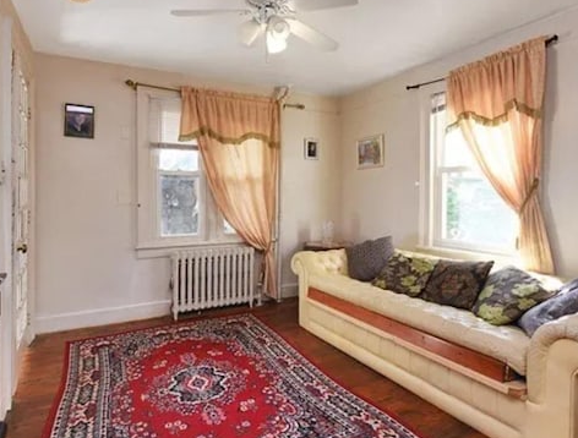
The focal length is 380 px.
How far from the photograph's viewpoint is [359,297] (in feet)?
9.49

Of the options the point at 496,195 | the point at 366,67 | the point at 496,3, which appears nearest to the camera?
the point at 496,3

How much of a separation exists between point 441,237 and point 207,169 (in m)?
2.32

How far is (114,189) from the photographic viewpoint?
11.7ft

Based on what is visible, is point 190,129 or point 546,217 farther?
point 190,129

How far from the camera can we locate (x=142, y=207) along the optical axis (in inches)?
145

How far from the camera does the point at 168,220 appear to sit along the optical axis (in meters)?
3.85

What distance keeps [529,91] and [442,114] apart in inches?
33.3

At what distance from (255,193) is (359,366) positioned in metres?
2.08

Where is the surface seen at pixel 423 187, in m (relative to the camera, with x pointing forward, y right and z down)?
(3.60, 1.26, -0.30)

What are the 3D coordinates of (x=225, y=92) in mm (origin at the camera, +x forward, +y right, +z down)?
(3937, -658, -1323)

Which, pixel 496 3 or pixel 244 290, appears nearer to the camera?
pixel 496 3

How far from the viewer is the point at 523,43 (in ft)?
8.76

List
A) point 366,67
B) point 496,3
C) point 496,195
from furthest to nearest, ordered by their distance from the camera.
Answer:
point 366,67 > point 496,195 > point 496,3

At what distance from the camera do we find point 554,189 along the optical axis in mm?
2641

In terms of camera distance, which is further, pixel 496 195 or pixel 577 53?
pixel 496 195

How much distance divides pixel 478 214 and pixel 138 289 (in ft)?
10.4

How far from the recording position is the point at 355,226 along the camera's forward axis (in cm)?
448

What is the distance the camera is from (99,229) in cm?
353

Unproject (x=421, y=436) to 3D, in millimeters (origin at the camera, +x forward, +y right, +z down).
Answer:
(2000, 671, 1095)

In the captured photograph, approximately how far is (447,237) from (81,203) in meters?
3.30

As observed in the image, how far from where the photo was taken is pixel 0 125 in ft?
6.62

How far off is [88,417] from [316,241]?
292 cm
